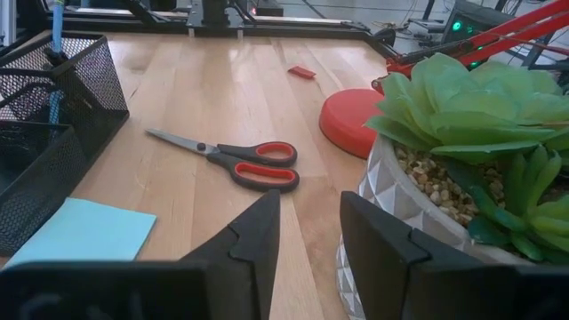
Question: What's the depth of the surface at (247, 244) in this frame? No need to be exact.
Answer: I'd say 6 cm.

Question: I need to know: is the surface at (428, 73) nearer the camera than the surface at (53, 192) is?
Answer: Yep.

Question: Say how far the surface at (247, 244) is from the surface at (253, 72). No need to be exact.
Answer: Around 49 cm, point to point.

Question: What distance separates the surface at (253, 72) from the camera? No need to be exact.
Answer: The depth is 52 cm.

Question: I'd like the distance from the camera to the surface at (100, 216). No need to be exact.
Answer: Around 23 cm.

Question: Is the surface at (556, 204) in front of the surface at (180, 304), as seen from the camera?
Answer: Nope.

